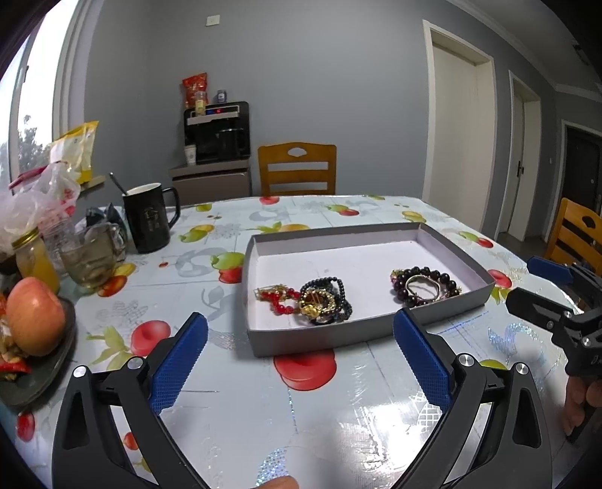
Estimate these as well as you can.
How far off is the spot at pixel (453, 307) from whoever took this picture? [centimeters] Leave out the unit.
20.7

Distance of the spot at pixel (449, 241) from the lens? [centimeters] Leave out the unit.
30.7

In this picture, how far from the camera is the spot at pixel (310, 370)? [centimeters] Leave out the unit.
17.7

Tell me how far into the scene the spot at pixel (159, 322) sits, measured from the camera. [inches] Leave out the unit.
8.6

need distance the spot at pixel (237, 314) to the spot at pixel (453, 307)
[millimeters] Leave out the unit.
237

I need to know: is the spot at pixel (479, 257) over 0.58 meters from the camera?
nope

